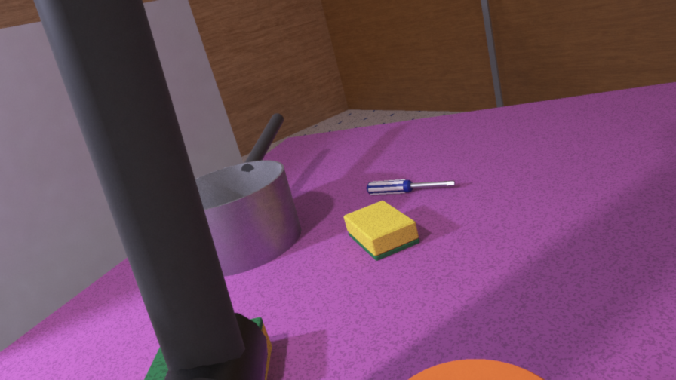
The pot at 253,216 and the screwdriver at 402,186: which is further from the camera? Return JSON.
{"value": "screwdriver"}

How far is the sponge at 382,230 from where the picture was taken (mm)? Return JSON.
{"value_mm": 603}

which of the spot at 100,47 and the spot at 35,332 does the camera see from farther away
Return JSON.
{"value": "spot at 35,332"}

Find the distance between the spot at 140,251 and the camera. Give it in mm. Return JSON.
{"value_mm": 268}

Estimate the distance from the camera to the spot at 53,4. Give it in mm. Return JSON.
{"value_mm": 225}

